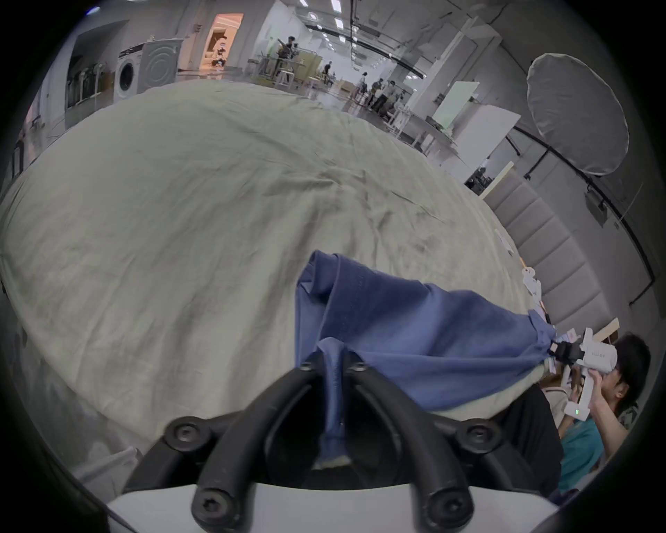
From the lens, point x=254, y=342 is about 114mm away.
Seen from the camera, point x=214, y=374 lies at a depth of 92mm.
In camera coordinates, point x=343, y=322 has a depth of 136mm.
The camera sees point x=418, y=210 at a depth of 341mm.
A straight line from point x=418, y=210 to point x=343, y=322 would be 295mm long.
Relative to the camera, point x=433, y=112 sits at a depth of 3937mm.
